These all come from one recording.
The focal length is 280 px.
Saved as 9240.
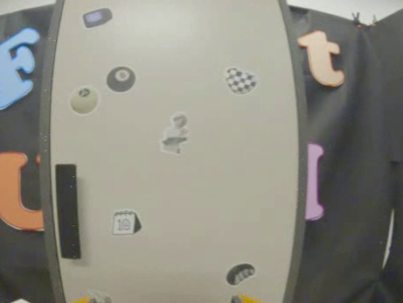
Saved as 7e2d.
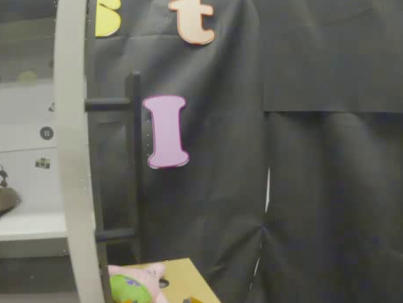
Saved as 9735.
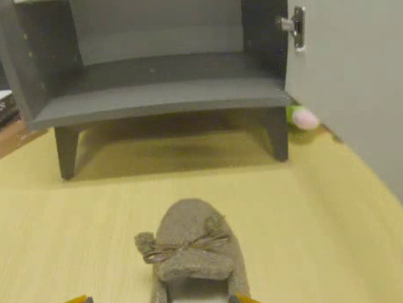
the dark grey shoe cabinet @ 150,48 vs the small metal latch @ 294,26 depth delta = 29.0 cm
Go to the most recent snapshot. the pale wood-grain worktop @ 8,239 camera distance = 30.1 cm
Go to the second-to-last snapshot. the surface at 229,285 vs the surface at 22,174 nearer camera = The surface at 22,174
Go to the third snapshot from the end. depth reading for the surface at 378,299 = 84.8 cm
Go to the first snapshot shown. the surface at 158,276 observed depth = 38.6 cm
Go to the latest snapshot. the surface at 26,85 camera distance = 32.0 cm
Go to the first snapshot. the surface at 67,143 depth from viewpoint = 39.3 cm
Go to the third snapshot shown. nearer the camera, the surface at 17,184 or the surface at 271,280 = The surface at 271,280
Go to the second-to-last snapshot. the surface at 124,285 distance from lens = 64.6 cm
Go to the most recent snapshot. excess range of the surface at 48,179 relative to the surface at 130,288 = 17.4 cm
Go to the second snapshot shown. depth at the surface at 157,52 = 98.1 cm
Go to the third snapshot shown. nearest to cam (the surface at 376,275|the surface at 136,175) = The surface at 376,275
